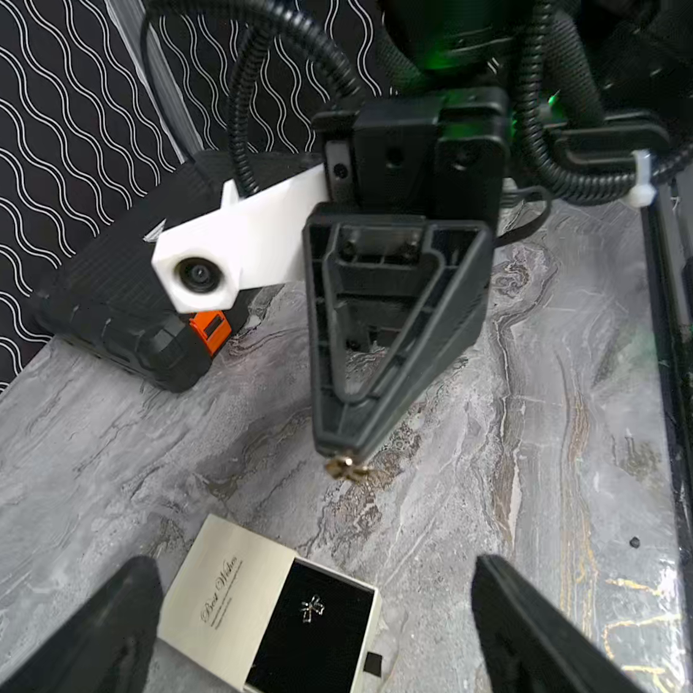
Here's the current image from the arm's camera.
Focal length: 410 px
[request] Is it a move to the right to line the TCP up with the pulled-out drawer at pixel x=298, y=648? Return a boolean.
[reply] false
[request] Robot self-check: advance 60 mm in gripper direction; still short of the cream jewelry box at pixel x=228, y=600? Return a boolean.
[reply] true
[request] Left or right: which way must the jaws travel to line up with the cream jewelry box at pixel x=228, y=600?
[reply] left
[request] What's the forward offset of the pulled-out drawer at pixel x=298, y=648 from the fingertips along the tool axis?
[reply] 8.8 cm
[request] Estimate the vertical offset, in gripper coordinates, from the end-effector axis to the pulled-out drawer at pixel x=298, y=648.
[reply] 18.6 cm down
